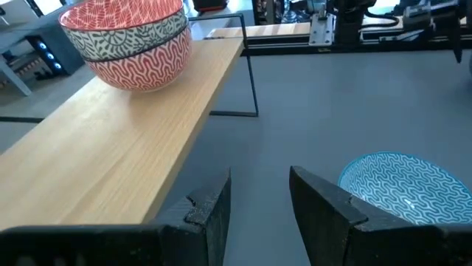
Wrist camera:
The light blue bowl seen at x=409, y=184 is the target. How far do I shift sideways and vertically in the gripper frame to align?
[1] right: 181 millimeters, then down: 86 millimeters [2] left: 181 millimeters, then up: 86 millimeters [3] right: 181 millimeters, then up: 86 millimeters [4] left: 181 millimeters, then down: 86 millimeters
[1]
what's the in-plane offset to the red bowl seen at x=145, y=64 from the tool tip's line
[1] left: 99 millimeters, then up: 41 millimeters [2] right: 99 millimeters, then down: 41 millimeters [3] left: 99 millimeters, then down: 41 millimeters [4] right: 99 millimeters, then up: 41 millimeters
[1]
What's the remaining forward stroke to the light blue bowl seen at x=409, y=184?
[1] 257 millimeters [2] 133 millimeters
[2]
